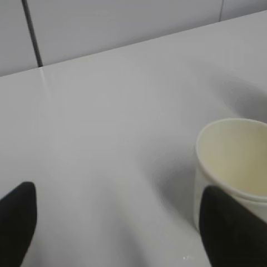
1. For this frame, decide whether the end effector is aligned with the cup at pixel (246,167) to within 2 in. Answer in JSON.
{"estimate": false}
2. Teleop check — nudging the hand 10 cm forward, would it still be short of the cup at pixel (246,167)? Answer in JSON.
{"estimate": false}
